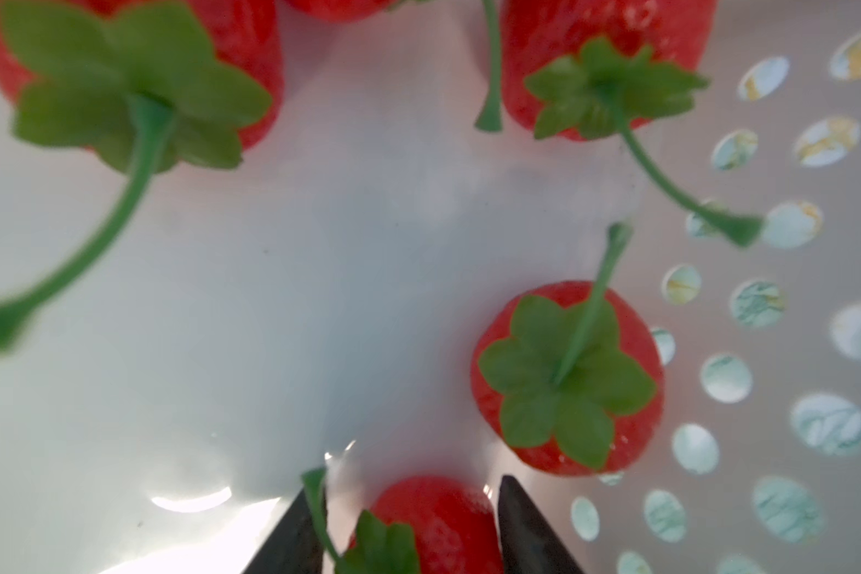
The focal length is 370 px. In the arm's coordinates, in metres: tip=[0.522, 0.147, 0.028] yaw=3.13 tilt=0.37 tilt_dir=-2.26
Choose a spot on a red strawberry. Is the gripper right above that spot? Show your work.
Red strawberry: pixel (606, 31)
Where the gripper would land: (403, 497)
Gap right in the picture ≈ 0.029 m
Gap up in the picture ≈ 0.095 m
Picture right, in the arm's axes = (cos(yaw), sin(yaw)) = (cos(3.13), sin(3.13)) = (-1.000, 0.012)
Picture up, in the arm's axes = (-sin(yaw), cos(yaw)) = (-0.012, -1.000)
Move = gap right · picture right + gap up · picture up = 0.029 · (-1.000, 0.012) + 0.095 · (-0.012, -1.000) = (-0.030, -0.095) m
New position = tip + move = (0.522, 0.147) + (-0.030, -0.095) = (0.492, 0.052) m
Distance to move = √((-0.030)² + (-0.095)²) = 0.100 m
Lined up (within 0.02 m)? 0.100 ≥ 0.02, so no
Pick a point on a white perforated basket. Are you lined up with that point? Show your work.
White perforated basket: pixel (76, 481)
Where the gripper would land: (403, 497)
Gap right in the picture ≈ -0.074 m
Gap up in the picture ≈ 0.011 m
Picture right, in the arm's axes = (cos(yaw), sin(yaw)) = (cos(3.13), sin(3.13)) = (-1.000, 0.012)
Picture up, in the arm's axes = (-sin(yaw), cos(yaw)) = (-0.012, -1.000)
Move = gap right · picture right + gap up · picture up = -0.074 · (-1.000, 0.012) + 0.011 · (-0.012, -1.000) = (0.074, -0.012) m
New position = tip + move = (0.522, 0.147) + (0.074, -0.012) = (0.596, 0.135) m
Distance to move = √(0.074² + (-0.012)²) = 0.075 m
Lined up (within 0.02 m)? 0.075 ≥ 0.02, so no
